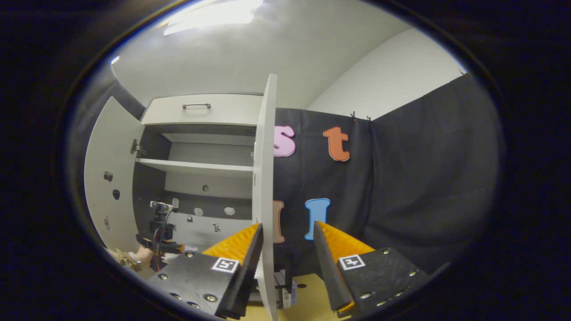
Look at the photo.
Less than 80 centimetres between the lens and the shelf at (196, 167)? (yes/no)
Yes
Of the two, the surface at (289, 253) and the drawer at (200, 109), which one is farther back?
The surface at (289, 253)
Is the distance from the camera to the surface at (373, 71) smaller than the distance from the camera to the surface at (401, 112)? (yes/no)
No
